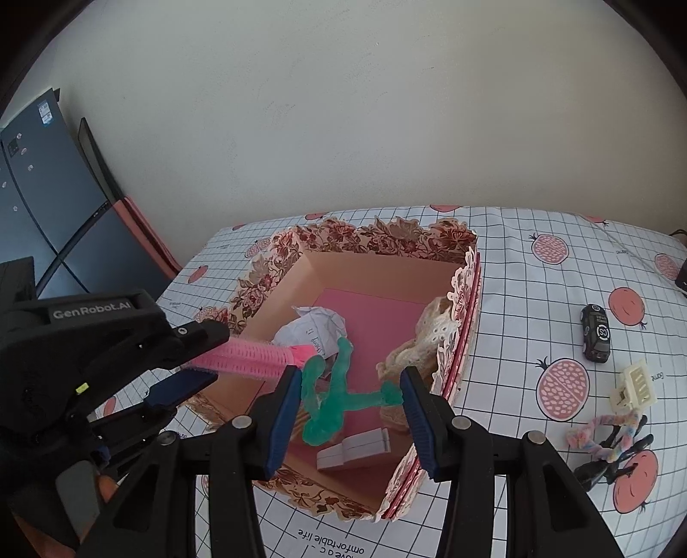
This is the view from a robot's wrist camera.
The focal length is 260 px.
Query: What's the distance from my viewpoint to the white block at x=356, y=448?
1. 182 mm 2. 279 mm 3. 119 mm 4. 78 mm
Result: 1.
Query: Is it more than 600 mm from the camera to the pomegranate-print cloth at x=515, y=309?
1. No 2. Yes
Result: 1.
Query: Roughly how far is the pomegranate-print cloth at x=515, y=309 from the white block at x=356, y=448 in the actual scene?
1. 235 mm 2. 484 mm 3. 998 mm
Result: 1.
